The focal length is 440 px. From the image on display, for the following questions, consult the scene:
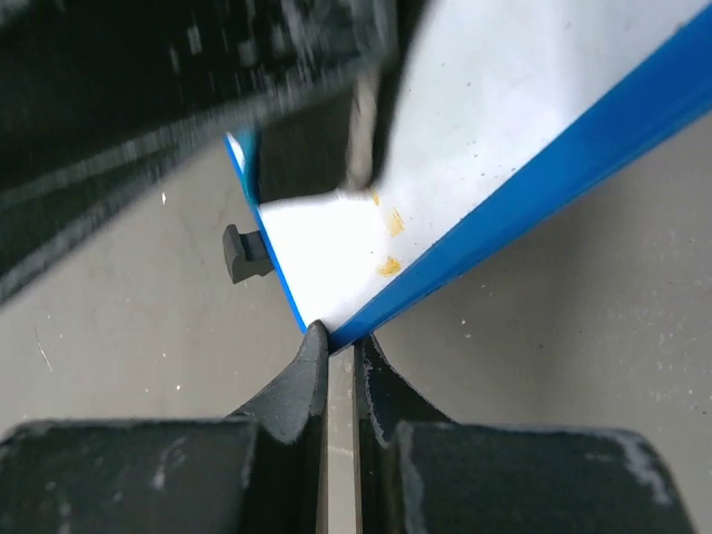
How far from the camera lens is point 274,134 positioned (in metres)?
0.073

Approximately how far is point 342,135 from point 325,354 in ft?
0.198

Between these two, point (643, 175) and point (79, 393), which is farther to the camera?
point (79, 393)

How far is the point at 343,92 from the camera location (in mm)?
66

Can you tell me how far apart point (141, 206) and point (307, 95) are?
8.93 inches

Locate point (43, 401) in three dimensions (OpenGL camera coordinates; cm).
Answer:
(-23.6, -9.9, -32.6)

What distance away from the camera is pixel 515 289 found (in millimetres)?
148

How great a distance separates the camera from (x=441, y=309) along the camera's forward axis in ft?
0.533

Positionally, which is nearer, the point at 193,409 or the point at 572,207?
the point at 572,207

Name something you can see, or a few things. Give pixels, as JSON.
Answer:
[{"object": "whiteboard", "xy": [478, 145]}]

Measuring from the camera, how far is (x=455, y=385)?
0.161 m

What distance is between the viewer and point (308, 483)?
0.174 ft

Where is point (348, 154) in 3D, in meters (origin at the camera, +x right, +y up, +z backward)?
(-0.001, 0.020, -0.073)

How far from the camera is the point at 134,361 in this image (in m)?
0.264

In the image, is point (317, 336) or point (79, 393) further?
point (79, 393)

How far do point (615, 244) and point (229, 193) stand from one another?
0.548 ft

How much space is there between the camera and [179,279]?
23.8 cm

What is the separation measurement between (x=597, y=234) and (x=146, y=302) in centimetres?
23.3
